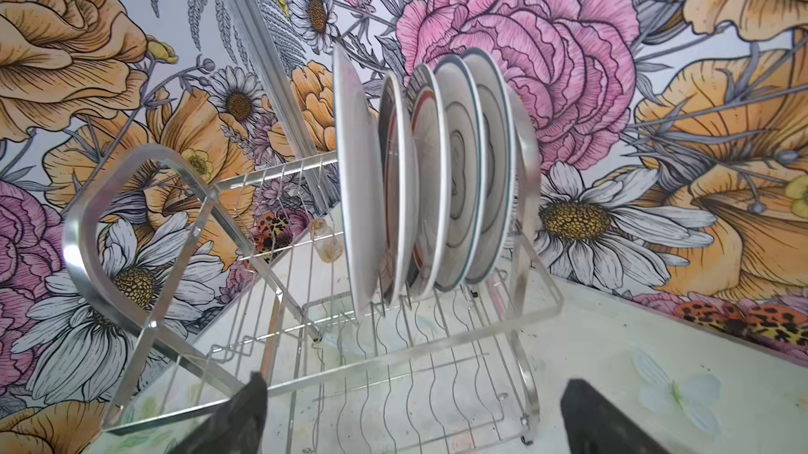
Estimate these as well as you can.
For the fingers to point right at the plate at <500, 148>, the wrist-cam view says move up.
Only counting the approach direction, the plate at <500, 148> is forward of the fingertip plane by 12 cm.
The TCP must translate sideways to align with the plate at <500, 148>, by 5 cm to the right.
